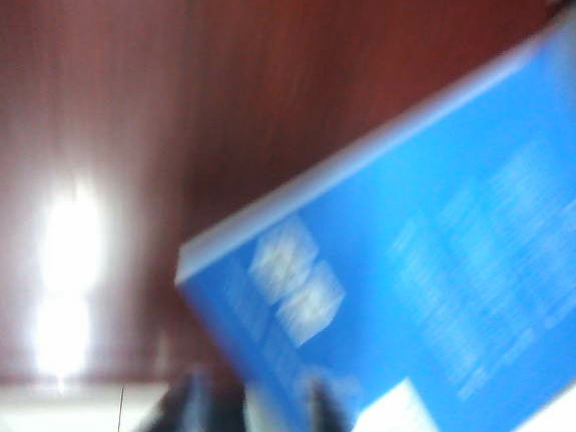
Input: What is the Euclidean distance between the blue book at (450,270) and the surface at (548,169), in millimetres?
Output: 78 mm.
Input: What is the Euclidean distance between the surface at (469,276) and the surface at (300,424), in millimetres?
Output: 109 mm.
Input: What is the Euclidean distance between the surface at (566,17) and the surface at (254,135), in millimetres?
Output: 207 mm.
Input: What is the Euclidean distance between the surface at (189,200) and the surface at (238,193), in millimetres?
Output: 24 mm.
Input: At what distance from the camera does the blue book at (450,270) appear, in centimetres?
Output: 22.5 cm.
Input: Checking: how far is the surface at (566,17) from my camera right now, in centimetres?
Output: 27.1 cm.
